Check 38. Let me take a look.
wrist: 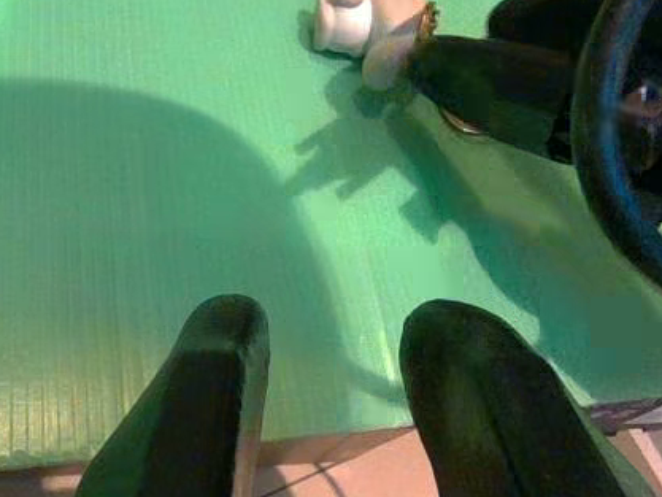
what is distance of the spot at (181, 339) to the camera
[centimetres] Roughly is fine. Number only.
9

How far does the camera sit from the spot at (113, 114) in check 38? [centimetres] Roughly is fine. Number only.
18

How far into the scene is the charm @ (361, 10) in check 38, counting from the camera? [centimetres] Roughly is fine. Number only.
21

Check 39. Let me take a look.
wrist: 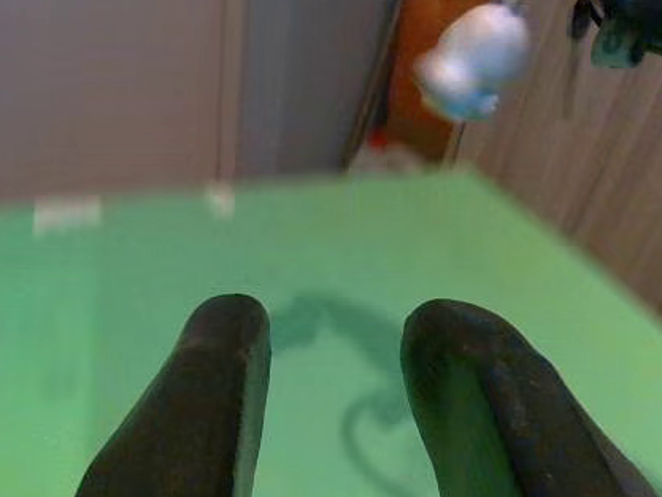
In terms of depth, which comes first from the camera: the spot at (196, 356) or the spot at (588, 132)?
spot at (196, 356)

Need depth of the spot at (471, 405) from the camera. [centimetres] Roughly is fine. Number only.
8

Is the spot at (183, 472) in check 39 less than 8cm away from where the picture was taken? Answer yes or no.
yes

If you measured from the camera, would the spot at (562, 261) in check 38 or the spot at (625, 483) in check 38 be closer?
spot at (625, 483) in check 38

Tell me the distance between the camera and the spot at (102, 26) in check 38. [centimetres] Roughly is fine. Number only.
20

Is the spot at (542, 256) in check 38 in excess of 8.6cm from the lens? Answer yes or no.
yes

